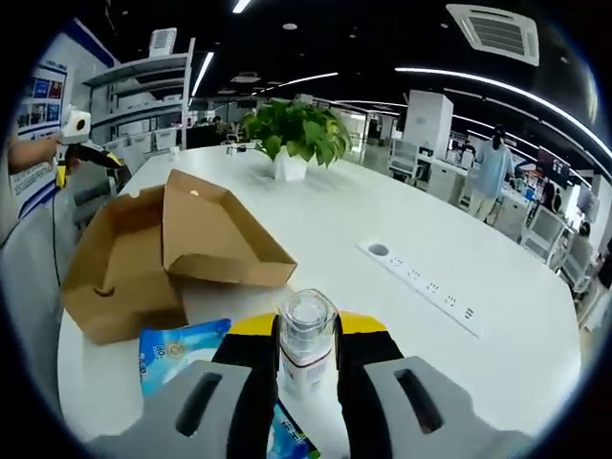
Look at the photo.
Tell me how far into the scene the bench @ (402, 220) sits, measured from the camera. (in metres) The camera is 0.501 m from the bench @ (402, 220).
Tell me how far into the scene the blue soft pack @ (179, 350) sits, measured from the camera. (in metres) The camera is 0.130 m from the blue soft pack @ (179, 350).
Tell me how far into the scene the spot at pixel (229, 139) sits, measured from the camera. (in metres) The camera is 4.928 m from the spot at pixel (229, 139).
